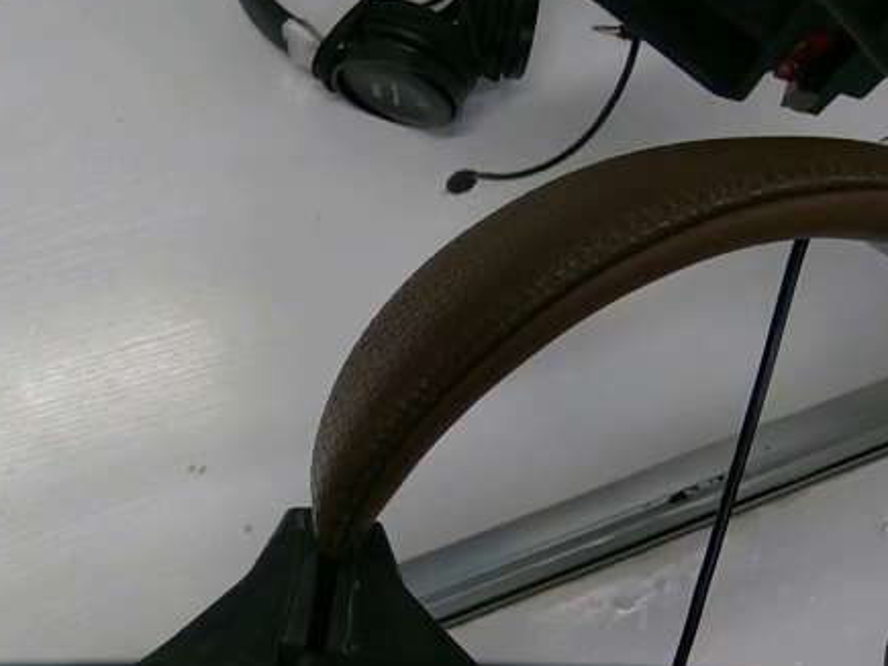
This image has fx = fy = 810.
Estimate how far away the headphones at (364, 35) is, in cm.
39.7
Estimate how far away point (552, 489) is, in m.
0.448
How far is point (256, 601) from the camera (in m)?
0.098
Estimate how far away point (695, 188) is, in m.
0.104
